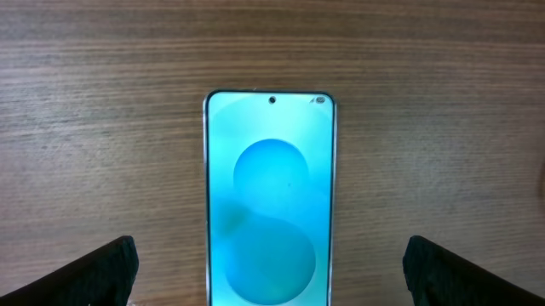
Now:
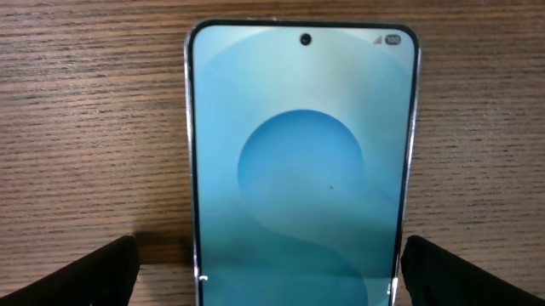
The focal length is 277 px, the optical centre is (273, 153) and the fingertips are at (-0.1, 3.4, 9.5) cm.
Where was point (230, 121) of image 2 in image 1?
[230, 146]
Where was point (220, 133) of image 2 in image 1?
[224, 153]
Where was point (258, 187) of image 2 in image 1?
[247, 184]
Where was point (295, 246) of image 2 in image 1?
[269, 221]
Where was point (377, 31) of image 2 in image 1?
[312, 95]
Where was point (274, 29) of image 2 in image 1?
[254, 94]
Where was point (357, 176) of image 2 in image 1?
[304, 178]
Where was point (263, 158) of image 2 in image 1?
[249, 167]
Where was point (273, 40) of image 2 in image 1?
[254, 101]
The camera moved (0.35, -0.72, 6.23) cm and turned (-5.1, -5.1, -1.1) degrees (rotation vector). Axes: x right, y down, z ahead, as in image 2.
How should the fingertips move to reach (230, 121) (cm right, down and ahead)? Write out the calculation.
Same point in image 1: (230, 146)
Lens distortion: small
With the camera's turn undone = (230, 146) rotated by (5.1, 5.1, 1.1) degrees = (255, 121)
Disparity in x = 255 - 230 = 25 px
Pixels from centre = 255 - 273 = -18 px
Depth = (focal length · move right - pixels from centre · move ahead) / disparity = (277 · 0.35 - (-18) · 6.23) / 25 = (96.95 - (-112.14)) / 25 = 209.09 / 25 = 8.4 cm
Right of the camera = (x - centre x) · depth / focal length = (230 - 273) · 8.4 / 277 = -1.3 cm
Down from the camera = (y - centre y) · depth / focal length = (121 - 153) · 8.4 / 277 = -1.0 cm
From the fingertips = (right, down, depth) - fingertips = (-1.3, -1.0, 8.4) - (-0.1, 3.4, 9.5) = (-1.2, -4.4, -1.1) cm
Would the fingertips close on that exact spot? no
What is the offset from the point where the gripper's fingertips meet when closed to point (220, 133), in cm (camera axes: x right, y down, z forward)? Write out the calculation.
Same point in image 1: (224, 153)
Lens distortion: small
With the camera's turn undone = (224, 153) rotated by (5.1, 5.1, 1.1) degrees = (249, 128)
Disparity in x = 249 - 220 = 29 px
Pixels from centre = 249 - 273 = -24 px
Depth = (focal length · move right - pixels from centre · move ahead) / disparity = (277 · 0.35 - (-24) · 6.23) / 29 = (96.95 - (-149.52)) / 29 = 246.47 / 29 = 8.5 cm
Right of the camera = (x - centre x) · depth / focal length = (220 - 273) · 8.5 / 277 = -1.6 cm
Down from the camera = (y - centre y) · depth / focal length = (133 - 153) · 8.5 / 277 = -0.6 cm
From the fingertips = (right, down, depth) - fingertips = (-1.6, -0.6, 8.5) - (-0.1, 3.4, 9.5) = (-1.5, -4.0, -1.0) cm
Would the fingertips close on that exact spot? no
